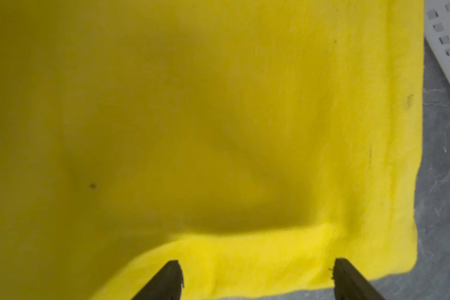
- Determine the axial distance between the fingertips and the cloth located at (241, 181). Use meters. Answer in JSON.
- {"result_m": 0.044}
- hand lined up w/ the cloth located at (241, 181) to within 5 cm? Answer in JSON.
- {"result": true}
